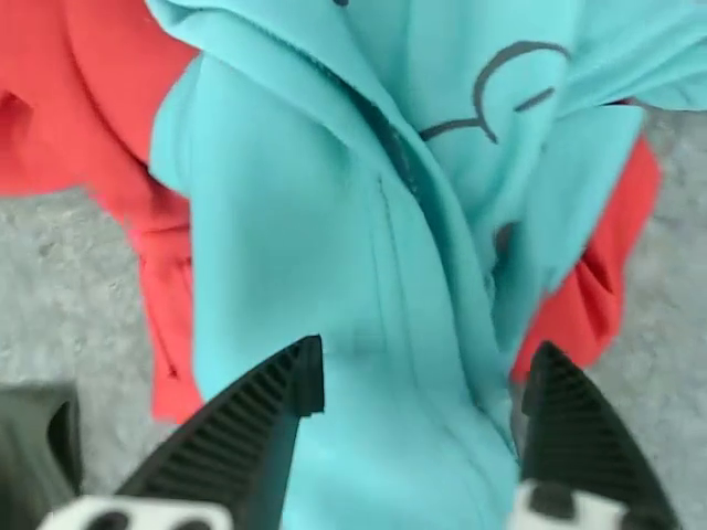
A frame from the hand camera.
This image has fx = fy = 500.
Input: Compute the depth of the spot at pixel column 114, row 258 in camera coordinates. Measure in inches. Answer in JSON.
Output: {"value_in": 7.4}
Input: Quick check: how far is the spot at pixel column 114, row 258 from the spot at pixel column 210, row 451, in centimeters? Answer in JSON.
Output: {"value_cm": 12.3}
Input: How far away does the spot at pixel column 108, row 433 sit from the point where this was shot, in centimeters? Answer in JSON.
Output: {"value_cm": 19.2}
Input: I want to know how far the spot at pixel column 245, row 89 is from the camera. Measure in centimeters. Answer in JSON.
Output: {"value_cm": 14.9}
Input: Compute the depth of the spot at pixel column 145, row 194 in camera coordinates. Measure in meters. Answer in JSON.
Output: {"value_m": 0.174}
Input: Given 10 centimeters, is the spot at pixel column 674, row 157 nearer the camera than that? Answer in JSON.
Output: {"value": false}
